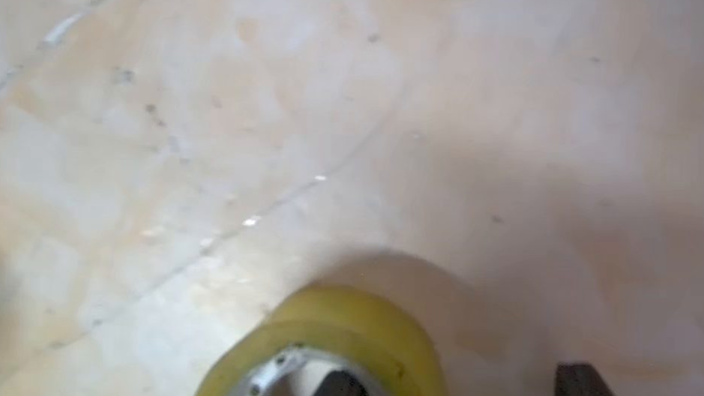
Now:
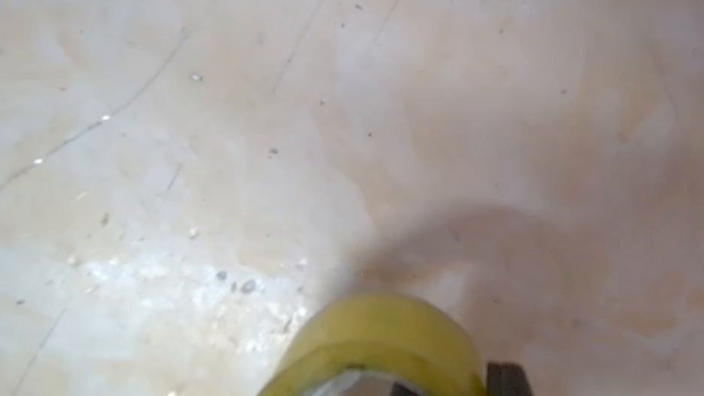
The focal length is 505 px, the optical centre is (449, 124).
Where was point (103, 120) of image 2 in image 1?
[316, 180]
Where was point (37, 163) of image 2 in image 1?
[249, 224]
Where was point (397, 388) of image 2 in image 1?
on the gripper
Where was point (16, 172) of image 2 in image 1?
[228, 232]
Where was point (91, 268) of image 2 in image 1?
hidden
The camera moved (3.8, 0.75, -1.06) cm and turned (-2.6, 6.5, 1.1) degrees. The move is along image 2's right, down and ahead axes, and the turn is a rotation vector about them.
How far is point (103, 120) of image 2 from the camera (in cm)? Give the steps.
Same point in image 1: (316, 180)
Lens distortion: small
Corrected for the turn = (316, 180) rotated by (2.6, -6.5, -1.1) degrees = (254, 162)
Disparity in x = 254 - 103 = 151 px
Pixels from centre = 254 - 449 = -195 px
Depth = (focal length × move right - pixels from centre × move ahead) / disparity = (505 × 3.8 - (-195) × (-1.06)) / 151 = (1919 - 206.7) / 151 = 1712.3 / 151 = 11.3 cm
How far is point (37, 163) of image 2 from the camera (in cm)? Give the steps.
Same point in image 1: (249, 224)
Lens distortion: small
Corrected for the turn = (249, 224) rotated by (2.6, -6.5, -1.1) degrees = (183, 210)
Disparity in x = 183 - 37 = 146 px
Pixels from centre = 183 - 449 = -266 px
Depth = (focal length × move right - pixels from centre × move ahead) / disparity = (505 × 3.8 - (-266) × (-1.06)) / 146 = (1919 - 281.96) / 146 = 1637.04 / 146 = 11.2 cm
